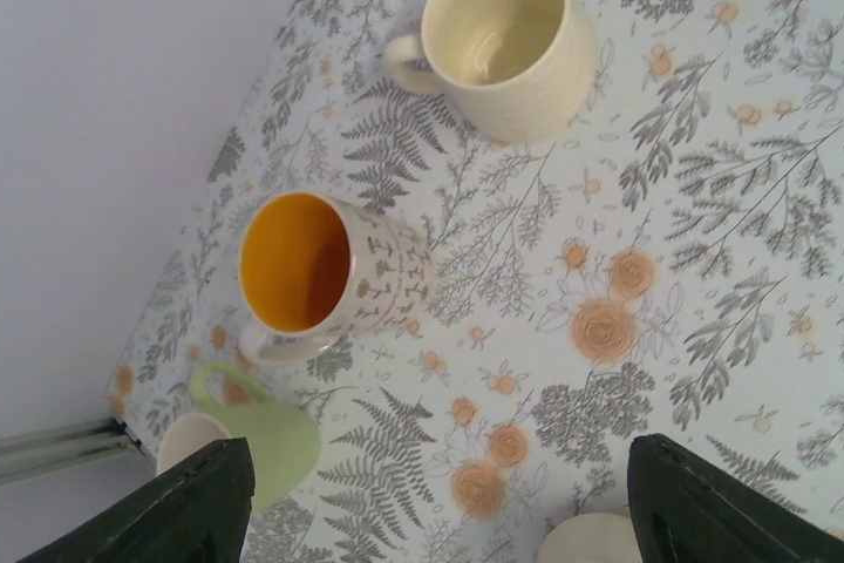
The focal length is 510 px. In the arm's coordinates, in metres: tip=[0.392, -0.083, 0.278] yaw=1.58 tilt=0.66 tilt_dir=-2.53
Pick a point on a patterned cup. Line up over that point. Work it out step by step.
Patterned cup: pixel (333, 263)
Going straight down, the gripper lands at: (602, 364)
Gap right in the image ≈ -0.177 m
Gap up in the image ≈ 0.073 m
Image right, in the arm's axes = (cos(yaw), sin(yaw)) = (cos(1.58), sin(1.58)) = (-0.009, 1.000)
Image up, in the arm's axes = (-sin(yaw), cos(yaw)) = (-1.000, -0.009)
Move = gap right * image right + gap up * image up = -0.177 * (-0.009, 1.000) + 0.073 * (-1.000, -0.009) = (-0.071, -0.178) m
Goal = tip + move = (0.392, -0.083) + (-0.071, -0.178) = (0.321, -0.261) m
Distance to move = sqrt((-0.071)^2 + (-0.178)^2) = 0.192 m
Lined up already (within 0.02 m)? 0.192 >= 0.02, so no
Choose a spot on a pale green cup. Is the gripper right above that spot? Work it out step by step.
Pale green cup: pixel (278, 431)
Going straight down, the gripper lands at: (602, 364)
Gap right in the image ≈ -0.225 m
Gap up in the image ≈ -0.050 m
Image right, in the arm's axes = (cos(yaw), sin(yaw)) = (cos(1.58), sin(1.58)) = (-0.009, 1.000)
Image up, in the arm's axes = (-sin(yaw), cos(yaw)) = (-1.000, -0.009)
Move = gap right * image right + gap up * image up = -0.225 * (-0.009, 1.000) + (-0.050) * (-1.000, -0.009) = (0.052, -0.225) m
Goal = tip + move = (0.392, -0.083) + (0.052, -0.225) = (0.444, -0.308) m
Distance to move = sqrt(0.052^2 + (-0.225)^2) = 0.231 m
Lined up (within 0.02 m)? 0.231 >= 0.02, so no
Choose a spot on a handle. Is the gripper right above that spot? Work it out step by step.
Handle: pixel (402, 52)
Going straight down, the gripper lands at: (602, 364)
Gap right in the image ≈ -0.107 m
Gap up in the image ≈ 0.204 m
Image right, in the arm's axes = (cos(yaw), sin(yaw)) = (cos(1.58), sin(1.58)) = (-0.009, 1.000)
Image up, in the arm's axes = (-sin(yaw), cos(yaw)) = (-1.000, -0.009)
Move = gap right * image right + gap up * image up = -0.107 * (-0.009, 1.000) + 0.204 * (-1.000, -0.009) = (-0.203, -0.109) m
Goal = tip + move = (0.392, -0.083) + (-0.203, -0.109) = (0.189, -0.192) m
Distance to move = sqrt((-0.203)^2 + (-0.109)^2) = 0.230 m
Lined up (within 0.02 m)? 0.230 >= 0.02, so no
